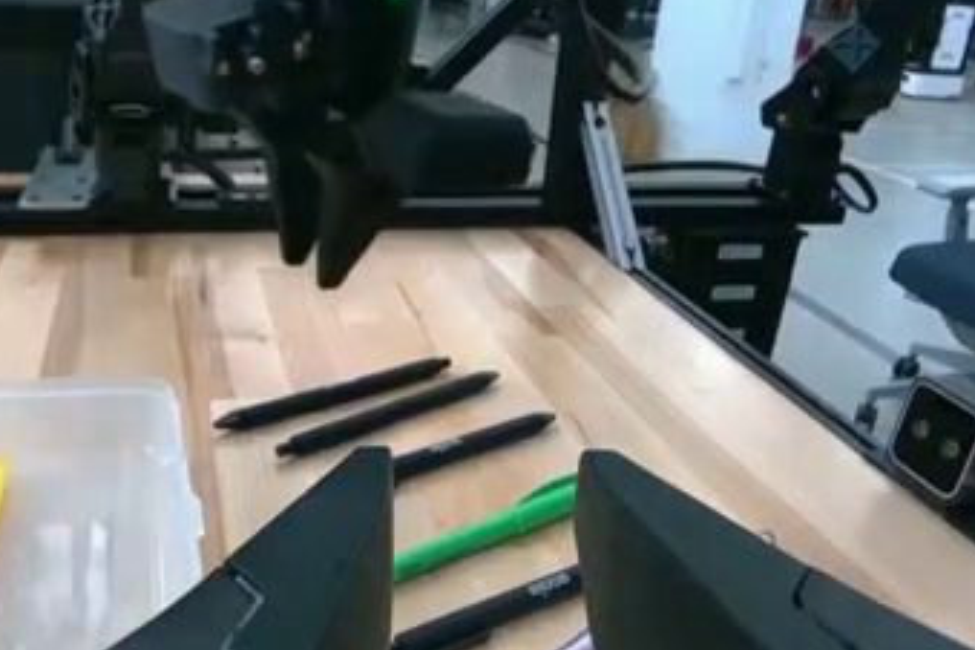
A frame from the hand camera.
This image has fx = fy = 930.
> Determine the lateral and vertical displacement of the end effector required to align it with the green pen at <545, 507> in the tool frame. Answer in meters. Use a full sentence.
The in-plane displacement from the gripper axis to the green pen at <545, 507> amounts to 0.053 meters right and 0.164 meters down.
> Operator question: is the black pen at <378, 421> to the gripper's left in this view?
yes
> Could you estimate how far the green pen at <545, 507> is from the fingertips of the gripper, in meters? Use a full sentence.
The distance from the fingertips to the green pen at <545, 507> is 0.318 meters.
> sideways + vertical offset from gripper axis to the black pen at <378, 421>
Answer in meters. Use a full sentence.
The in-plane displacement from the gripper axis to the black pen at <378, 421> amounts to 0.024 meters left and 0.156 meters down.
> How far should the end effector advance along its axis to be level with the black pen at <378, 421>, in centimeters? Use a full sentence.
Along the tool axis, the black pen at <378, 421> sits beyond the tool tip by 33.9 centimeters.
